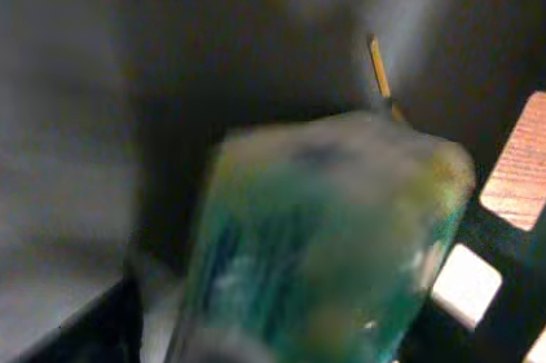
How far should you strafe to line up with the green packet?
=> Maybe 1.3 centimeters right.
